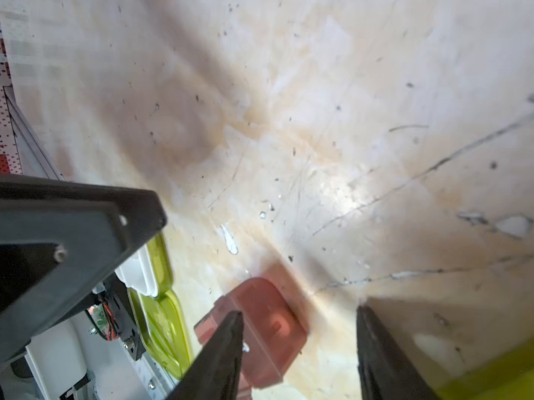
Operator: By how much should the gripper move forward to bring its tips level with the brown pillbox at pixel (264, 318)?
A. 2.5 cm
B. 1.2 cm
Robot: B.
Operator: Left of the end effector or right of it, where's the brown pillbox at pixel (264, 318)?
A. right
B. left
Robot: B.
